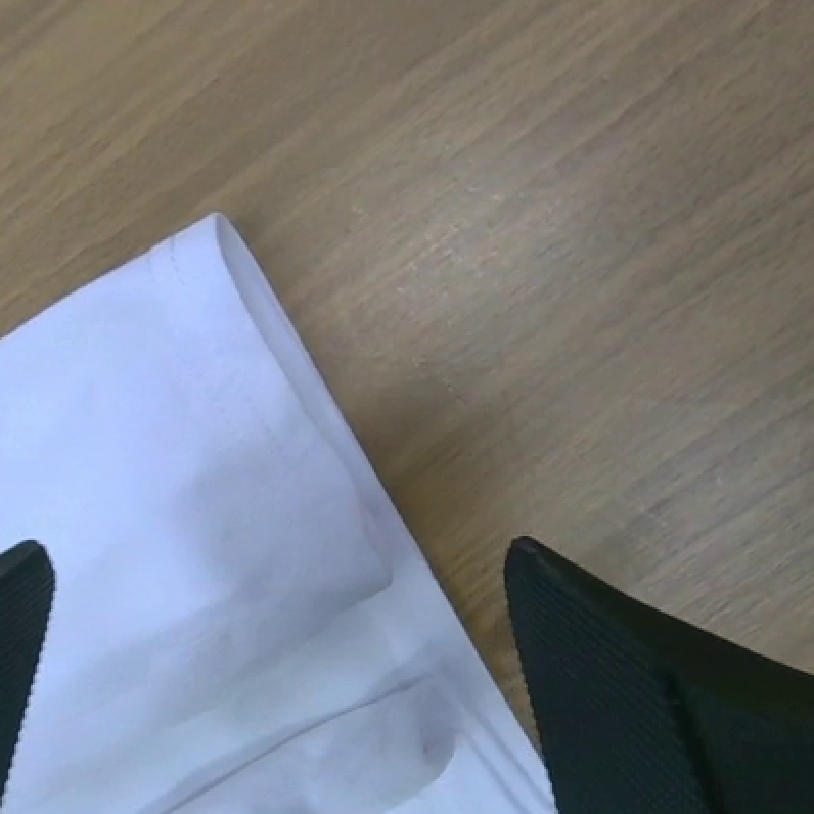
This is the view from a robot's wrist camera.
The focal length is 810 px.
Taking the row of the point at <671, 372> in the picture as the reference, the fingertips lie below it.
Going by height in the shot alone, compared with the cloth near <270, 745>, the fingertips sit higher.
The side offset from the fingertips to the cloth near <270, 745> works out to 0.3 cm left.
